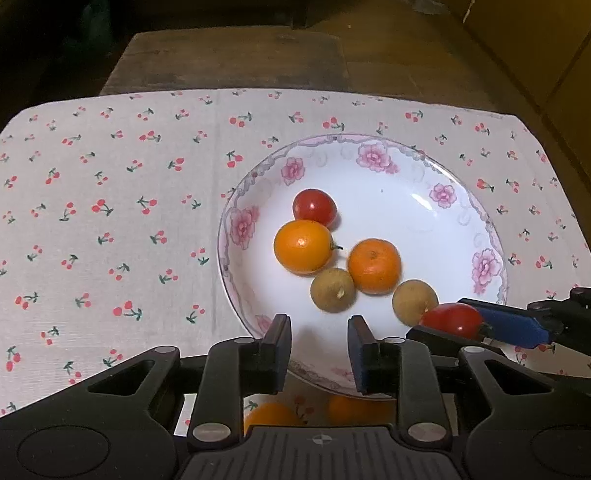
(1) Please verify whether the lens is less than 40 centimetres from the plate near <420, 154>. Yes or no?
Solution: yes
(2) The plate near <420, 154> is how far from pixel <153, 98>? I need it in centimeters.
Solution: 24.5 centimetres
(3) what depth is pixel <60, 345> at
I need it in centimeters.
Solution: 19.1 centimetres
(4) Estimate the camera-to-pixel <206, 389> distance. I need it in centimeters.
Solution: 7.8 centimetres
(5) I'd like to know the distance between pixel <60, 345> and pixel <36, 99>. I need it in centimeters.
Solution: 50.2 centimetres
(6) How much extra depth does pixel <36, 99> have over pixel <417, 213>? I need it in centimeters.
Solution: 20.8 centimetres
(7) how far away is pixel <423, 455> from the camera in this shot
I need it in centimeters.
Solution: 5.2 centimetres
